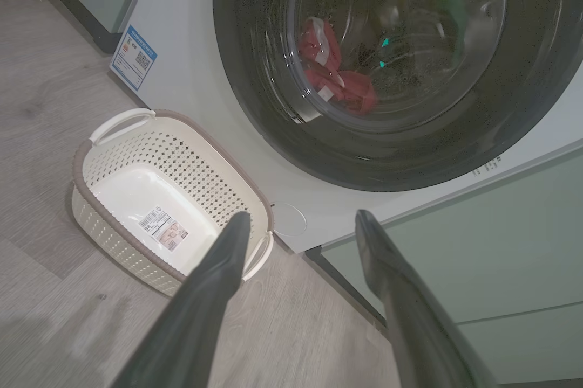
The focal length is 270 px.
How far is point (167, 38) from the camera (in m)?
0.483
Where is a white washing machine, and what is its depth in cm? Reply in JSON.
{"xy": [487, 84], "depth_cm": 37.5}
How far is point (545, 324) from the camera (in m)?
0.699
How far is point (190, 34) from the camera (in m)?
0.465
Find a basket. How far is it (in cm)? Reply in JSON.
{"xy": [163, 187], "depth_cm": 56.8}
